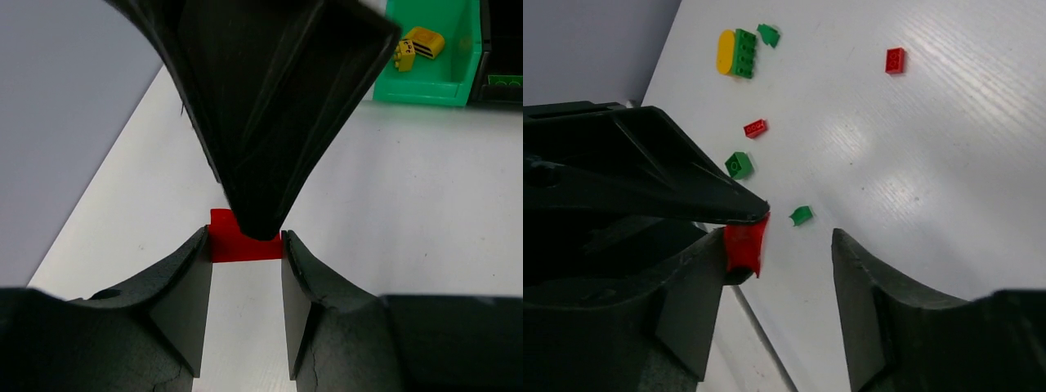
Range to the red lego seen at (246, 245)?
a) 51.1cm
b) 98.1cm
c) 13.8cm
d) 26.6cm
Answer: c) 13.8cm
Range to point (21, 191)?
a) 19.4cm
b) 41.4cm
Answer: b) 41.4cm
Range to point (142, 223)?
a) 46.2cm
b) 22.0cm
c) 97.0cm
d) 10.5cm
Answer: a) 46.2cm
